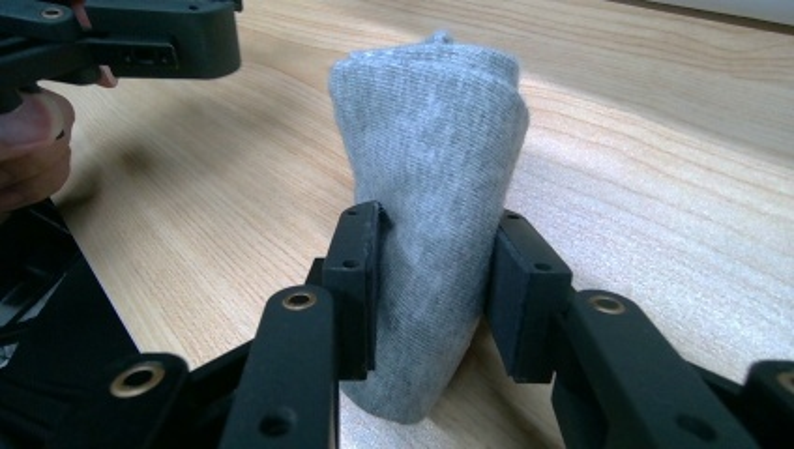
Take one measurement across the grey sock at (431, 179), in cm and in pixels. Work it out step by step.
Physical size ≈ 7.4 cm
Opposite edges: (426, 42), (441, 392)
Size in pixels = sqrt((441 - 426)^2 + (392 - 42)^2) = 350 px
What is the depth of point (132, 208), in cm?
19.3
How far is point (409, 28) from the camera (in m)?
0.188
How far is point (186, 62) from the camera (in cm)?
13.3
